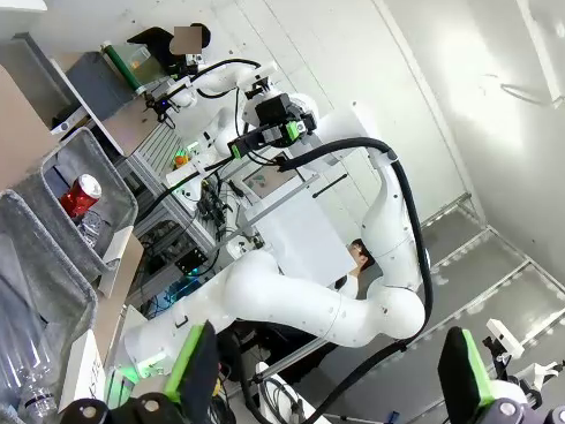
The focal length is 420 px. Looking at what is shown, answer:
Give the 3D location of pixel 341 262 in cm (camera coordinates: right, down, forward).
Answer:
(28.5, 24.0, 198.7)

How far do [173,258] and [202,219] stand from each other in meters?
0.275

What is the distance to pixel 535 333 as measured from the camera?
2.456 meters

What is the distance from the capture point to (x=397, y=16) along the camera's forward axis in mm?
2847

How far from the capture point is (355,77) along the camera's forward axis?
2.993m

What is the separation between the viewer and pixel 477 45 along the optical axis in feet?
7.142

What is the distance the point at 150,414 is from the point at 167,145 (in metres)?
2.489

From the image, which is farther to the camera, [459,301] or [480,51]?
[459,301]

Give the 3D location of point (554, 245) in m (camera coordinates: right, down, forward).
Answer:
(1.944, 0.221, 2.554)

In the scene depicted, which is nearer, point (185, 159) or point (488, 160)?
point (185, 159)

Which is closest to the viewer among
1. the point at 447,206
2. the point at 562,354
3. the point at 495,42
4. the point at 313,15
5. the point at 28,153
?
the point at 28,153

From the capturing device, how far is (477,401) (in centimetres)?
9.7

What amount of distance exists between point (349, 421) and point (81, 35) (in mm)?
3356

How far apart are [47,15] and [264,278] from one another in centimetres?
290.2

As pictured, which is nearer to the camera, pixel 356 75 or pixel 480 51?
pixel 480 51

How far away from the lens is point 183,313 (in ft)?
2.933

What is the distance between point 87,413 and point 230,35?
305.1 centimetres

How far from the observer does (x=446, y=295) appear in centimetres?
301.0

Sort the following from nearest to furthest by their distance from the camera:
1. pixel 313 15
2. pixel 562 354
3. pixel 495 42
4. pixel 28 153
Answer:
pixel 28 153
pixel 495 42
pixel 562 354
pixel 313 15

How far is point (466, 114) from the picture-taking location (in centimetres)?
277.6

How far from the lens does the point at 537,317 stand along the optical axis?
8.316ft

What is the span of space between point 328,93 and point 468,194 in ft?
5.113

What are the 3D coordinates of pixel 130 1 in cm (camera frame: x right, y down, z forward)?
(-109.9, -152.3, 262.4)
